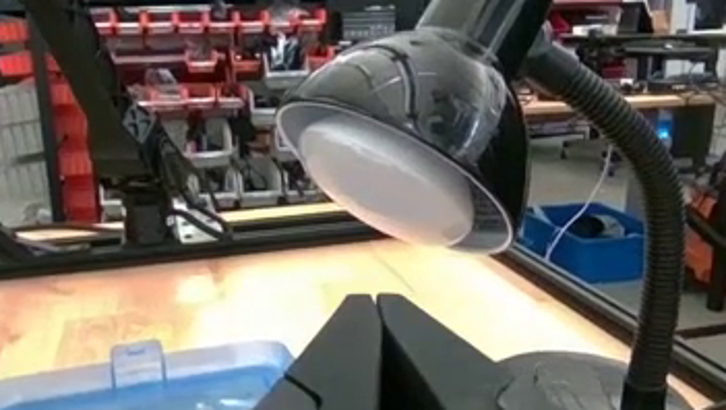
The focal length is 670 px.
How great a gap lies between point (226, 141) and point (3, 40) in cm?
100.8

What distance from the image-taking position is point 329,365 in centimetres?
7.8

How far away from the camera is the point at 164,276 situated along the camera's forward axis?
698 millimetres

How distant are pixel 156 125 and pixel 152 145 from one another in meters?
0.024

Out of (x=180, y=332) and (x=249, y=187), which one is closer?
(x=180, y=332)

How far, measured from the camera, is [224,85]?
7.914ft

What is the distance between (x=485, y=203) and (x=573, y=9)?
3.465 metres

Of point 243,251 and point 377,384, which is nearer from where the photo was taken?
point 377,384

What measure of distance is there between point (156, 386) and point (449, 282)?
342mm

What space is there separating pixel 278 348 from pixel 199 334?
0.543 ft

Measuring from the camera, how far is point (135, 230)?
742 millimetres

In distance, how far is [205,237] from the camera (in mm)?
766

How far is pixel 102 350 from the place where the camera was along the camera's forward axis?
1.784ft

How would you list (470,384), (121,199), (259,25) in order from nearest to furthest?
1. (470,384)
2. (121,199)
3. (259,25)

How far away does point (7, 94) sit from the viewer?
2.484m

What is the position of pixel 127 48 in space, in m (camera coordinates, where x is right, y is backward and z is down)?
(-0.841, -2.333, -0.555)

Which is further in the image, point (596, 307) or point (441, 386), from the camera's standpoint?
point (596, 307)

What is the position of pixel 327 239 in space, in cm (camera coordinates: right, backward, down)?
(-4.3, -79.9, 4.0)

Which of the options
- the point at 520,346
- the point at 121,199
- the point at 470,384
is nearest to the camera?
the point at 470,384

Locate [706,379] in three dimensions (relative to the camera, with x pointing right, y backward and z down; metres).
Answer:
(0.223, -0.460, 0.114)

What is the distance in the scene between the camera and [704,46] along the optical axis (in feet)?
10.569

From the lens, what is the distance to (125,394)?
395 millimetres

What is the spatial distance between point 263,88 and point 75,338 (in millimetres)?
1904
